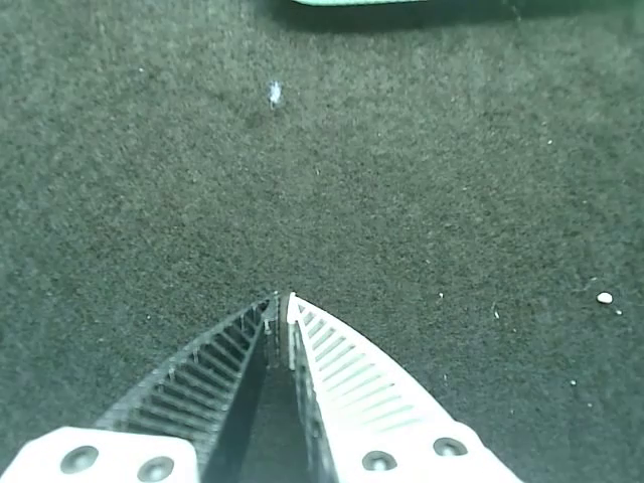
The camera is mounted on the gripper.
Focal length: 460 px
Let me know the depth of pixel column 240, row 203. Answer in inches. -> 5 inches
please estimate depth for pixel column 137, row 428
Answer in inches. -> 3 inches
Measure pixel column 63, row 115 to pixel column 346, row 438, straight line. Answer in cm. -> 12 centimeters
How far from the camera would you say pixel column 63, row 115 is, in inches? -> 5 inches
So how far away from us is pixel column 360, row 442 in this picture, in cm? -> 8 centimeters
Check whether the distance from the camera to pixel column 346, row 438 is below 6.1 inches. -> yep
